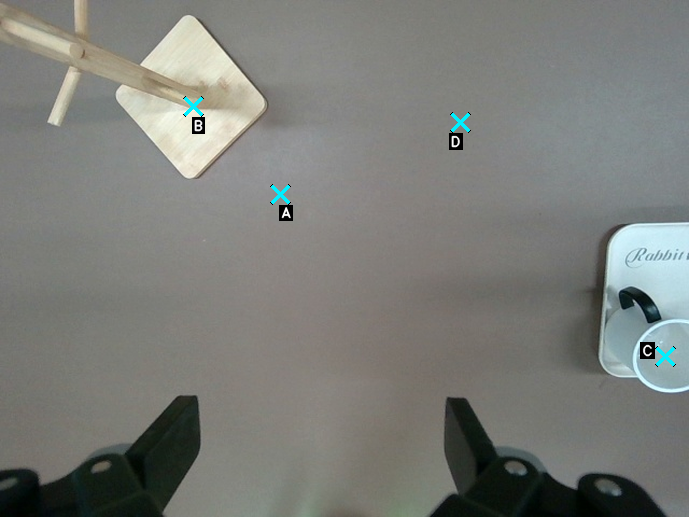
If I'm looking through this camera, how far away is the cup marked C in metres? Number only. 0.564
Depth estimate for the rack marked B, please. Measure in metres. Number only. 0.555
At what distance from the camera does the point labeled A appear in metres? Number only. 0.599
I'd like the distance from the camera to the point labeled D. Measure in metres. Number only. 0.556
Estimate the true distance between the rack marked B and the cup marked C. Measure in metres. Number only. 0.724
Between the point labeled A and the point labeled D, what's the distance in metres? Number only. 0.266
